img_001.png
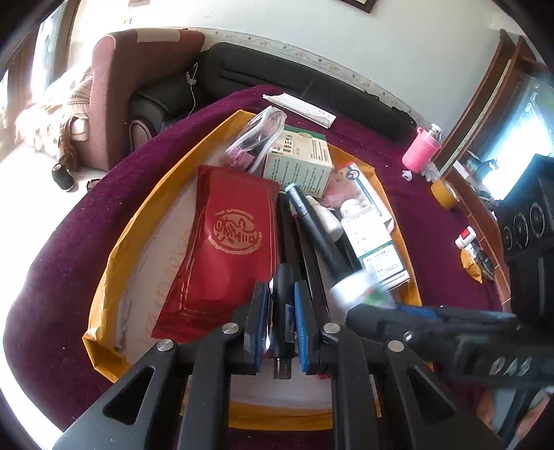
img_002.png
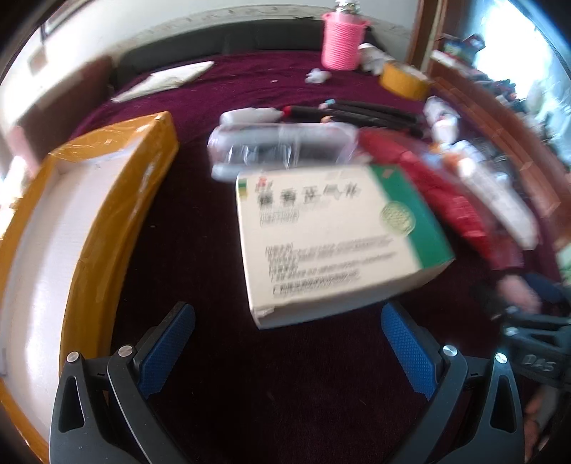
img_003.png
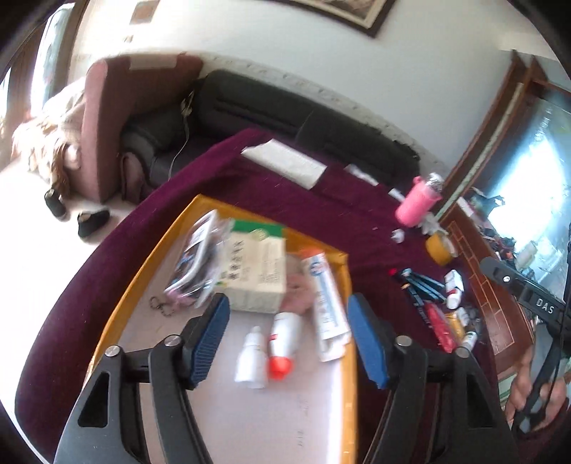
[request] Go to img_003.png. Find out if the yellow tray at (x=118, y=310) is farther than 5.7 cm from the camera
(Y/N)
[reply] Y
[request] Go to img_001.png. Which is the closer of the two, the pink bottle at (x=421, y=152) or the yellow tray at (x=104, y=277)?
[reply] the yellow tray
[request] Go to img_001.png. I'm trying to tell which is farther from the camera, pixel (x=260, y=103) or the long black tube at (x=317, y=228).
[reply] pixel (x=260, y=103)
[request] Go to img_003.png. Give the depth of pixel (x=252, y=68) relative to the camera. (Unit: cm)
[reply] 125.7 cm
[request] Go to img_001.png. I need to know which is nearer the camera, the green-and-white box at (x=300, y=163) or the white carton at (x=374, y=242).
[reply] the white carton
